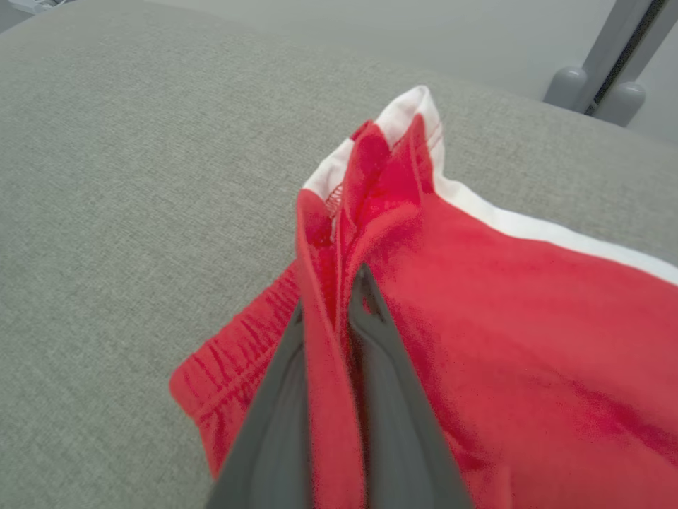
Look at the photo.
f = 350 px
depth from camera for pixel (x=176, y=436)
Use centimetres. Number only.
13.5
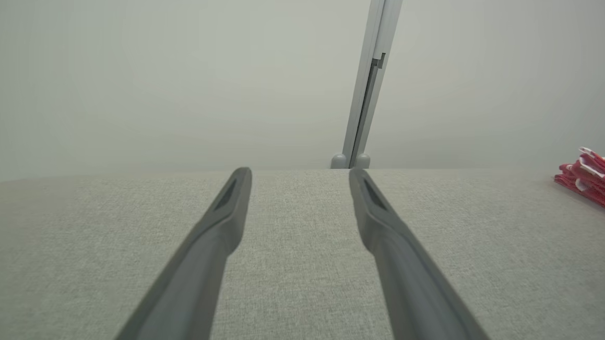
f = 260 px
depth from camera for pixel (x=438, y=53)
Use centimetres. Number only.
57.8
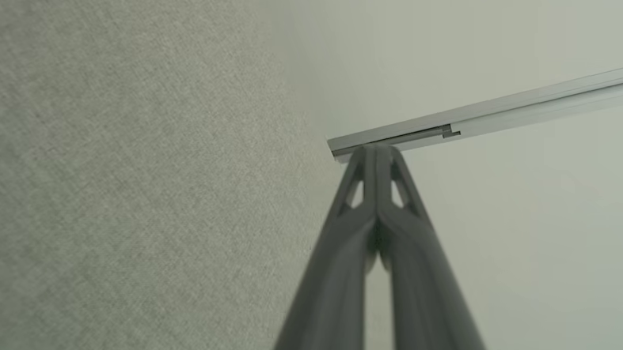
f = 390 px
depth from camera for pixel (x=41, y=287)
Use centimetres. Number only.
16.4
